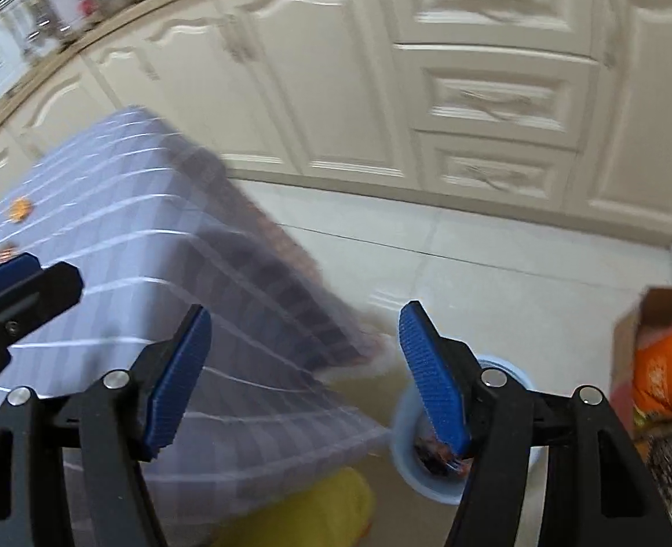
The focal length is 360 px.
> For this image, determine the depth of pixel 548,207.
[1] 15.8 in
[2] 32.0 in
[2] 32.0 in
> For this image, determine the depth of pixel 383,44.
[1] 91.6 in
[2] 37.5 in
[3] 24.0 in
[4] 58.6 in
[3] 24.0 in
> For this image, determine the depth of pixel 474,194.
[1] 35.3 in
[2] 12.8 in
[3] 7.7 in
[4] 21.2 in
[1] 35.3 in
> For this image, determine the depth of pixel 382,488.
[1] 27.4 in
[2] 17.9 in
[1] 27.4 in
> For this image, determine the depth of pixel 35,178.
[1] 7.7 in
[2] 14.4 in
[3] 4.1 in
[2] 14.4 in
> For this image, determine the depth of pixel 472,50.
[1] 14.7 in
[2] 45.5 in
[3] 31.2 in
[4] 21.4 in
[4] 21.4 in
